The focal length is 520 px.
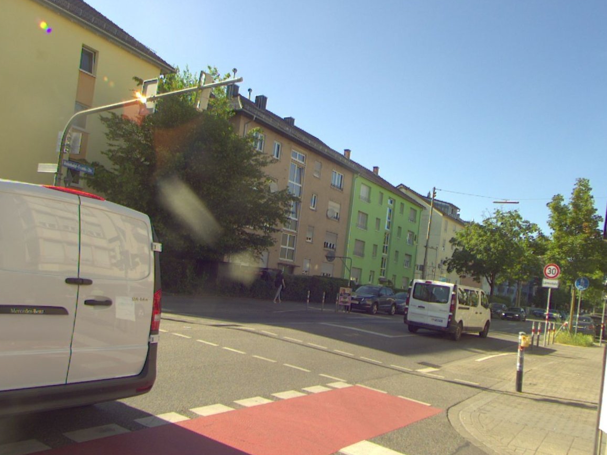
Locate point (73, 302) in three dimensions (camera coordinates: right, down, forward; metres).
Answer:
(-1.58, 0.50, 3.51)

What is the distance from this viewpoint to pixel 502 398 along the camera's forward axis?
28.7 feet

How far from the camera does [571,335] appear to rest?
2376 centimetres

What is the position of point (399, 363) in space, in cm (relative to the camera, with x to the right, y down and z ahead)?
(216, 295, 1139)

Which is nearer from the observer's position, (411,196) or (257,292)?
(257,292)

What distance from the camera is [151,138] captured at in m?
22.7

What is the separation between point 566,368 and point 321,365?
26.4 feet

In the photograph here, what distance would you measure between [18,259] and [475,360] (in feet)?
41.9

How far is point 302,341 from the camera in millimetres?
12335

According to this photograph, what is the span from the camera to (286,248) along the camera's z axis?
4221 cm

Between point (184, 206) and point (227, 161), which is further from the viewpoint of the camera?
point (227, 161)

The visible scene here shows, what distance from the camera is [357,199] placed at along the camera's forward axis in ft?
168

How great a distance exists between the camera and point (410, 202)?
2453 inches

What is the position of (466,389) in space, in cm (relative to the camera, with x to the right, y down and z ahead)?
(297, 284, 918)

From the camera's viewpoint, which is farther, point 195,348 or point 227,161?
point 227,161

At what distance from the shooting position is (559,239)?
2397cm

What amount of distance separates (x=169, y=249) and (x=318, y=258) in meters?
41.9

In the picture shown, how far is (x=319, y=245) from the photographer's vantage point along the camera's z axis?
4620cm

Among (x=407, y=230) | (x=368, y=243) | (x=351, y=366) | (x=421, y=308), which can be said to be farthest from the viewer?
(x=407, y=230)

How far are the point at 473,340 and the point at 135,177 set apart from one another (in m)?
15.0

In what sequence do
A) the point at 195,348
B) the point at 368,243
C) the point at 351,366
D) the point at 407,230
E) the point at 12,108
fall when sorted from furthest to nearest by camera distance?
the point at 407,230 → the point at 368,243 → the point at 12,108 → the point at 351,366 → the point at 195,348

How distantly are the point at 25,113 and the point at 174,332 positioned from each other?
77.2ft

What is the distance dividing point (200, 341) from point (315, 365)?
240 cm
